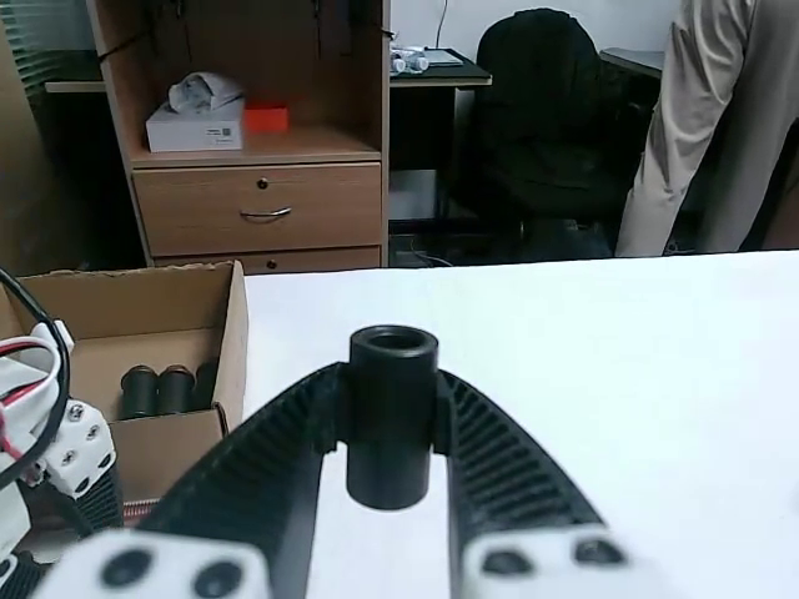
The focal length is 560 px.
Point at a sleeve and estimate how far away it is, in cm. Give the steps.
Location: (392, 376)
Opposite edges: (353, 416), (435, 418)
Span in the image = √((435 - 353)² + (418 - 416)²) = 82 px
Real span ≈ 1.9 cm
Distance = focal length · real span / span in the image = 560 · 1.9 / 82 = 13.0 cm
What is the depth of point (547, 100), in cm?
136.6
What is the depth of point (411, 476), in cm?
13.0
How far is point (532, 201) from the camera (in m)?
1.262
